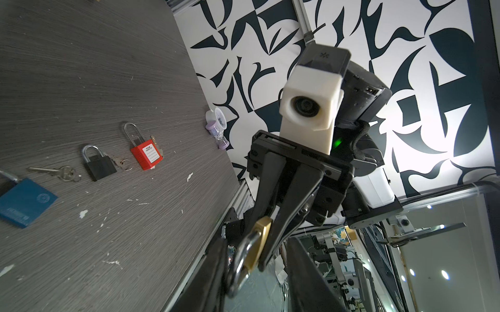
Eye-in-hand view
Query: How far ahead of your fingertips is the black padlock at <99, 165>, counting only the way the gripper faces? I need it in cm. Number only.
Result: 16.6
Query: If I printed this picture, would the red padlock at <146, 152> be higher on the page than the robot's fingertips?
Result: yes
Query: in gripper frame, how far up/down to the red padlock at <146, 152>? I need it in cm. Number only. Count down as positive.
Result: 6.7
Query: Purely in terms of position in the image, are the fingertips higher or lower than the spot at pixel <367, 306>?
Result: higher
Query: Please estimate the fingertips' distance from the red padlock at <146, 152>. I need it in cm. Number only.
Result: 32.3
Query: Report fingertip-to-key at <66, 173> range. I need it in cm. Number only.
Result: 28.5
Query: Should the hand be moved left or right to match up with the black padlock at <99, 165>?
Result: left
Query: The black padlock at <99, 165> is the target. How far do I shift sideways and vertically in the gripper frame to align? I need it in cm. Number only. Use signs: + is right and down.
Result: (-23.2, 5.0)
